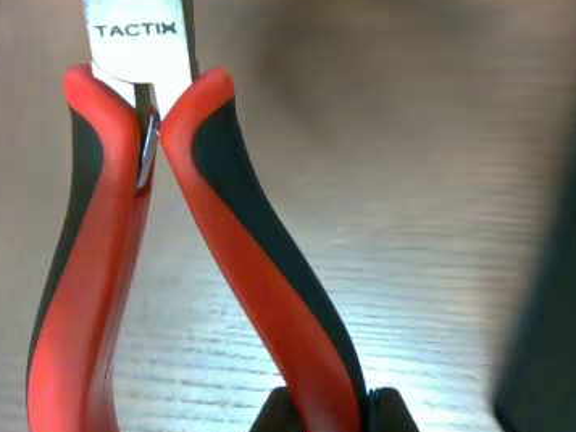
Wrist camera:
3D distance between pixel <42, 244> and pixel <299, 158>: 0.100 m
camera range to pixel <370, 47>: 0.189 m
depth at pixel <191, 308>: 0.203 m
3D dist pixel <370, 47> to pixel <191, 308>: 0.118 m
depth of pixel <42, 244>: 0.203 m
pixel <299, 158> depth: 0.195 m
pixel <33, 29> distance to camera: 0.195 m
